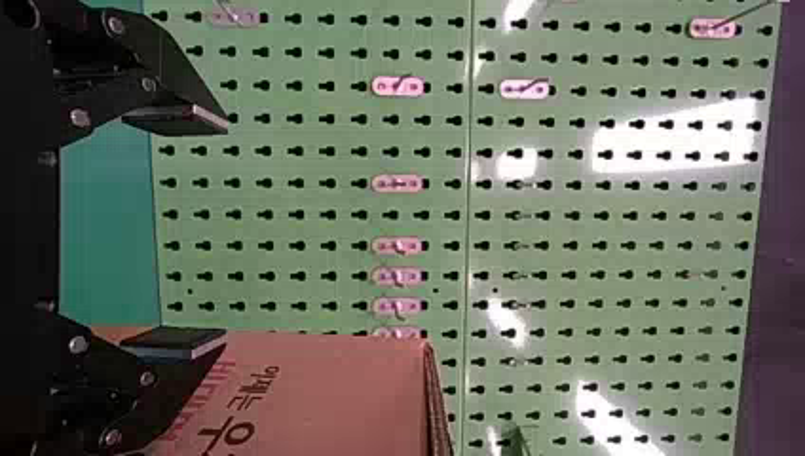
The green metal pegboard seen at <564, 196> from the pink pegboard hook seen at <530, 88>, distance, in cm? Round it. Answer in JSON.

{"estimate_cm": 19}

